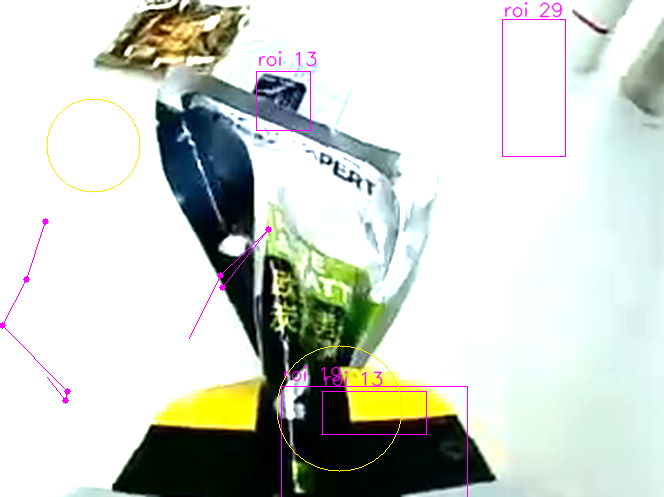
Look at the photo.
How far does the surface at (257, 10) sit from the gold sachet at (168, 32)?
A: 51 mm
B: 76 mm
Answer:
A: 51 mm
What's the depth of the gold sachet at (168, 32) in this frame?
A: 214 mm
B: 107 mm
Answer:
A: 214 mm
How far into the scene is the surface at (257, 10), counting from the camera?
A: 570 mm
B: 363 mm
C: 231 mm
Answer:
C: 231 mm
